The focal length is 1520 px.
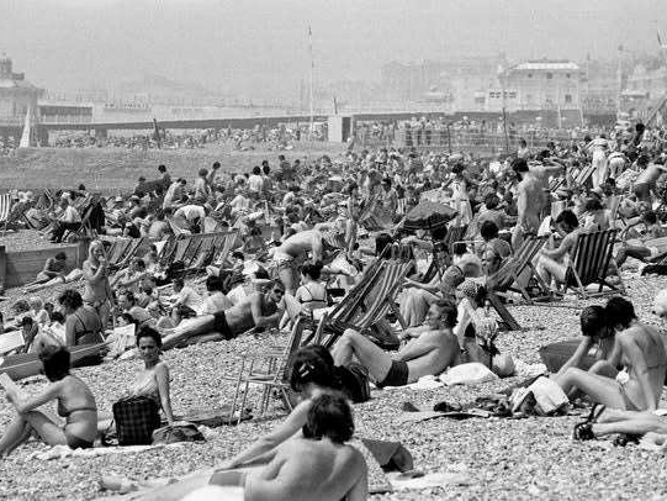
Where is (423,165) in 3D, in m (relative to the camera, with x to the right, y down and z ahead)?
(2.05, -1.93, 34.73)

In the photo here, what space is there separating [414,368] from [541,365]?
0.83 meters

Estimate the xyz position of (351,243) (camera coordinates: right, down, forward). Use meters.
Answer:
(0.19, -0.07, 15.81)

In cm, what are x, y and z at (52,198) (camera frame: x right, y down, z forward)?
(-507, -95, 2756)

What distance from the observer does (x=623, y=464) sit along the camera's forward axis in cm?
614

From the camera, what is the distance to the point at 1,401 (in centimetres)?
998

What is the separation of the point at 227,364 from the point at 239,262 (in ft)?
17.4

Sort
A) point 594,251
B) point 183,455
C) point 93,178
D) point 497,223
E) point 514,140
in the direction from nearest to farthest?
point 183,455 < point 594,251 < point 497,223 < point 514,140 < point 93,178

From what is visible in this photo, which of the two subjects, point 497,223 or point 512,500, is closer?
point 512,500

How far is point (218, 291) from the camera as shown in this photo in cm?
1213

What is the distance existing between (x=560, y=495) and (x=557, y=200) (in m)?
11.0

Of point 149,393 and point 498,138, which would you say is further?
point 498,138

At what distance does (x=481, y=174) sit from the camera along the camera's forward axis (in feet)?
89.4

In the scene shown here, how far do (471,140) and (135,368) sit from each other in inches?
1788

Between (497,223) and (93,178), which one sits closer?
(497,223)

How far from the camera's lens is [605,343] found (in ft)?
24.4

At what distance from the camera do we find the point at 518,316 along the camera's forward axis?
11.0 m

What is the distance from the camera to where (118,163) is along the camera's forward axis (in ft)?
254

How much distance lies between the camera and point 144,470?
22.6 ft

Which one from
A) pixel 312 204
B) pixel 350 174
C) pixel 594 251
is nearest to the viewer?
pixel 594 251

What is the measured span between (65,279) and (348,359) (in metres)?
8.77

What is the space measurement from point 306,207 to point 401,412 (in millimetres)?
12729

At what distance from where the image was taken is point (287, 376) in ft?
26.0
